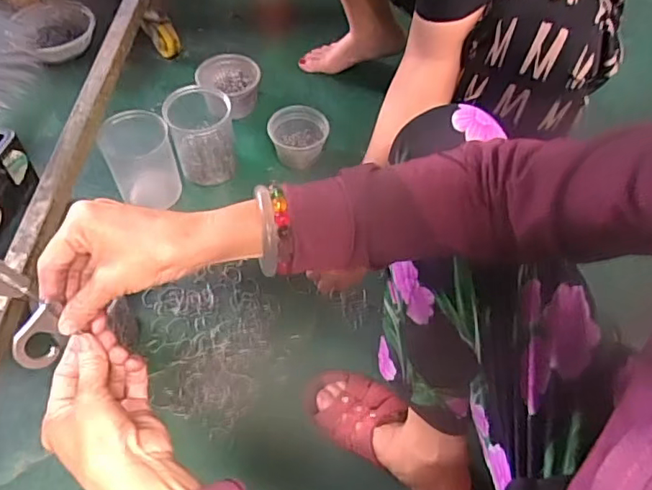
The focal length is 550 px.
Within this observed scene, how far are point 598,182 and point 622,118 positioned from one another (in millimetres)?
1083

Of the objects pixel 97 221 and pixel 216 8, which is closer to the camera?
pixel 97 221

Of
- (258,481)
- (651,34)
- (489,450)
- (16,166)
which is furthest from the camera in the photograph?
(651,34)

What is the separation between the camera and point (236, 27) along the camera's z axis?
1246mm

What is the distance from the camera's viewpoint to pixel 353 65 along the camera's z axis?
43.89 inches

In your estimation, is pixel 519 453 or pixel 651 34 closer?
pixel 519 453

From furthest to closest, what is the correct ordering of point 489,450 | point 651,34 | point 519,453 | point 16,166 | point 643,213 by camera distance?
point 651,34, point 16,166, point 489,450, point 519,453, point 643,213

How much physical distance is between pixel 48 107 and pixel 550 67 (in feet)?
2.939

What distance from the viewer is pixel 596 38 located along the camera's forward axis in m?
0.508

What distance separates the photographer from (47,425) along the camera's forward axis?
371mm

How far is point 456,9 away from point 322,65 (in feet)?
1.982

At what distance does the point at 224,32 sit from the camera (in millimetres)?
1232

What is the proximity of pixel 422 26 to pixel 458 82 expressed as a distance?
72 millimetres

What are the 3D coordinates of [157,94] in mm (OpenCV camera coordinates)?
(-346, -309, 1121)

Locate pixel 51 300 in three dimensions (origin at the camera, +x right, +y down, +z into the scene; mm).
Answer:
(-183, 37, 365)

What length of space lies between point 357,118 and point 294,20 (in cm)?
40.0

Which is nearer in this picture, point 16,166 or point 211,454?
point 211,454

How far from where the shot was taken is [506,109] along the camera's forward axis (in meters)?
0.565

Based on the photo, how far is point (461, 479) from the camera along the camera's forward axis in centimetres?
60.7

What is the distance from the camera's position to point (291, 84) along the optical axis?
109.4 cm

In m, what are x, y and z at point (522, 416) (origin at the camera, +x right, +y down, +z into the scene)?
(0.164, 0.143, 0.459)

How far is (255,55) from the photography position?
1.256 meters

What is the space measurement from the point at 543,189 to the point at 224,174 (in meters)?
0.676
